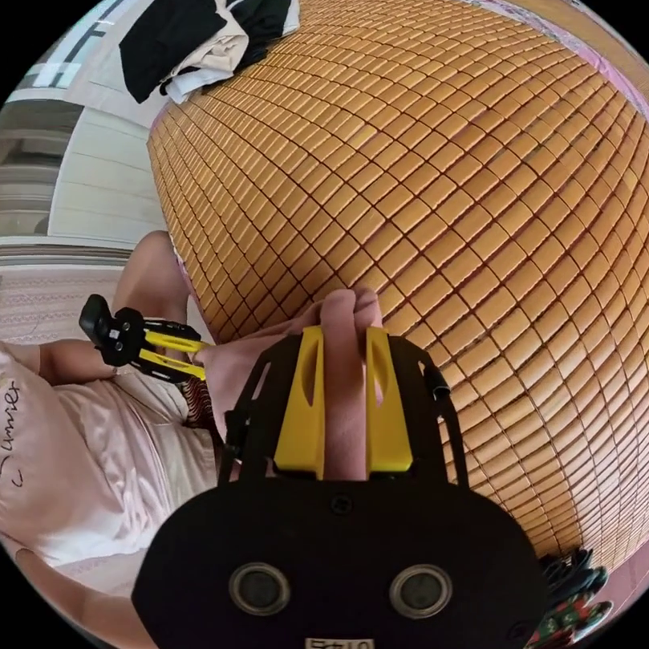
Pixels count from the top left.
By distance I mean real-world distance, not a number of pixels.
The vector from the spot at pixel [391, 507] to the spot at pixel [434, 239] has a length of 202mm.
Seen from the camera, the spot at pixel [434, 239] lies at a depth of 180mm.
The distance from the camera to the spot at pixel [391, 507] comes out to 41mm.
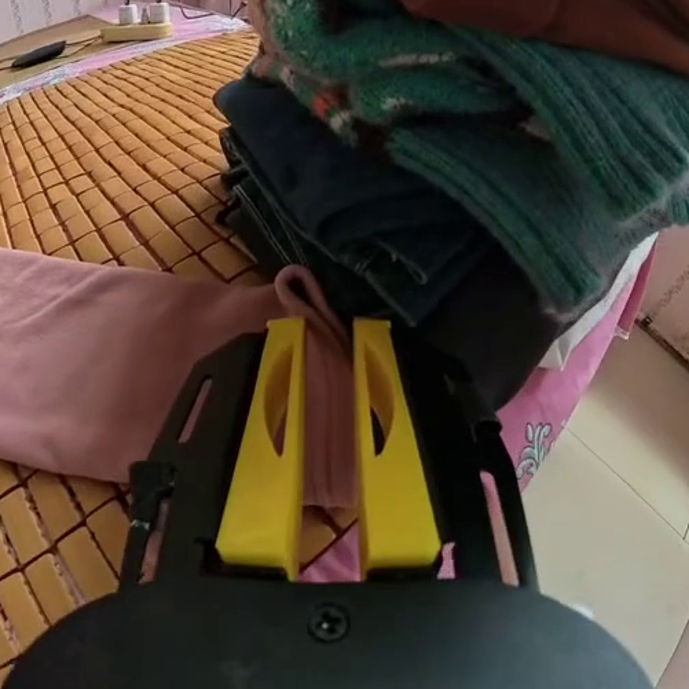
The vector from the spot at pixel [195, 220] to the spot at pixel [233, 623] has a length of 278mm.
Seen from the camera, the spot at pixel [195, 220] lies at a depth of 269mm.
The distance from the camera to the spot at pixel [316, 483] comes out to 159mm.
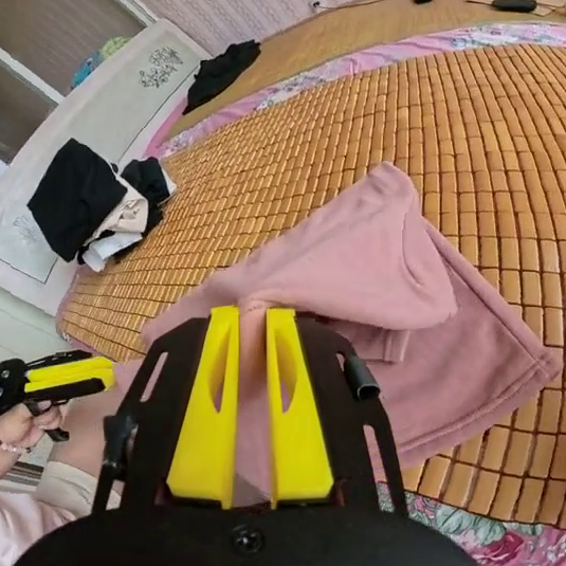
The vector from the spot at pixel [182, 69] to the spot at pixel [300, 51] has a length of 934mm.
Seen from the camera, the spot at pixel [30, 335] lies at a depth of 996mm.
The distance from the camera to the spot at pixel [300, 51] comes out to 983mm.
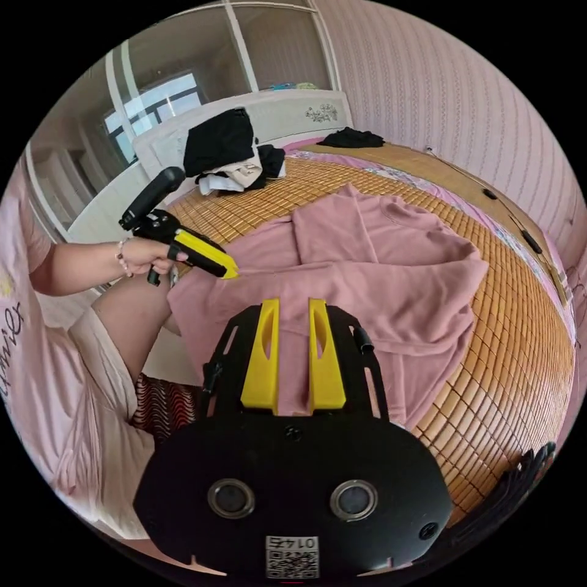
The vector from the spot at pixel [413, 277] to the spot at pixel [405, 202] has a length of 335mm.
Seen from the camera, the spot at pixel [405, 202] lies at a depth of 413mm.
The distance from the camera to the spot at pixel [394, 162] comes out to 660mm.
